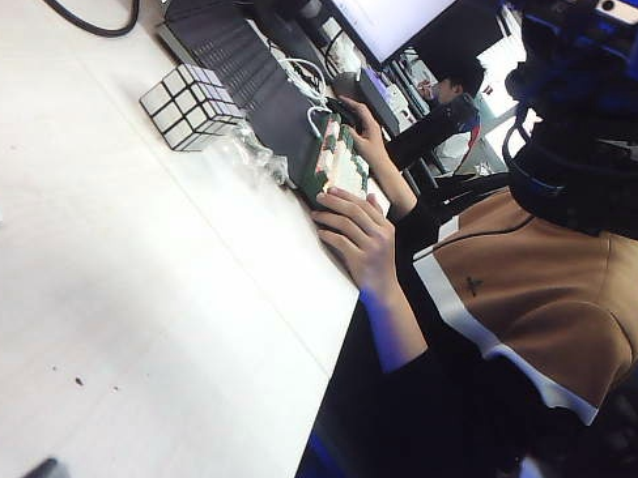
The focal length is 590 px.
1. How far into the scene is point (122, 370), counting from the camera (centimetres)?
I'd say 34.9 centimetres.
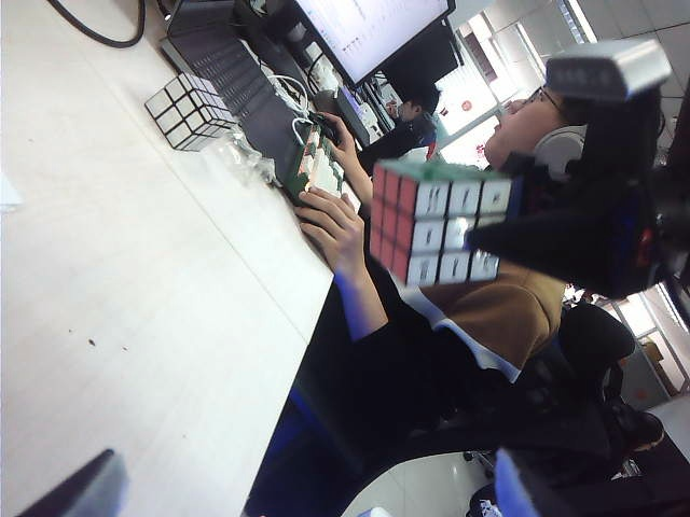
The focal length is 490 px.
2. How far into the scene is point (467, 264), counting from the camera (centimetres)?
I'd say 27.0 centimetres.
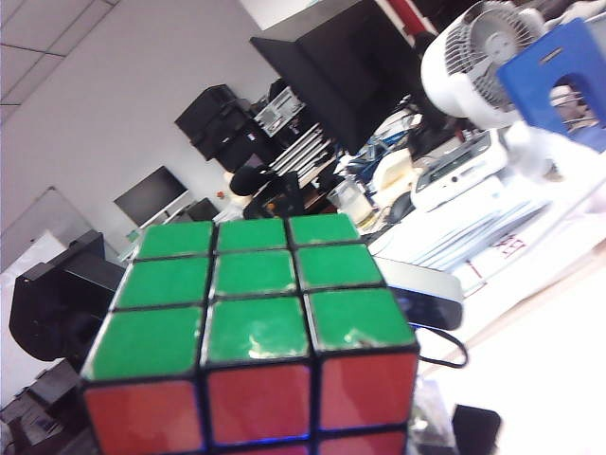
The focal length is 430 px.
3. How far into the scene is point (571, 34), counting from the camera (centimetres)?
I'd say 66.1 centimetres.
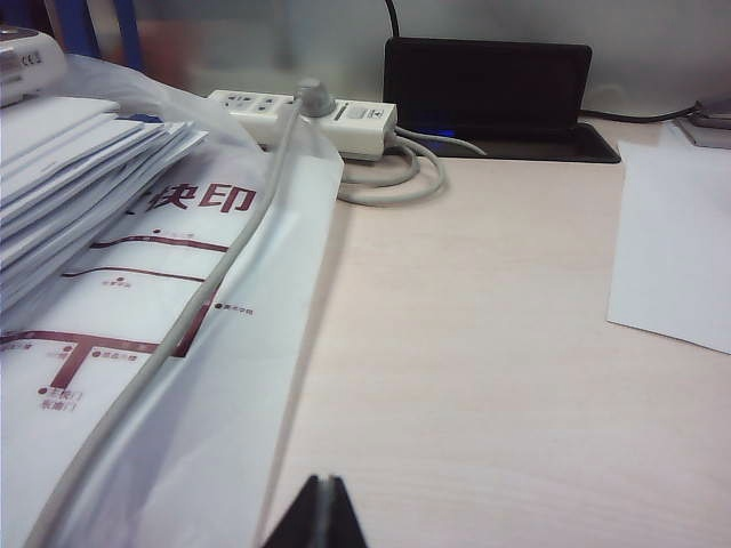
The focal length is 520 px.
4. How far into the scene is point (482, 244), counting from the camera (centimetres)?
I'd say 39.8 centimetres.
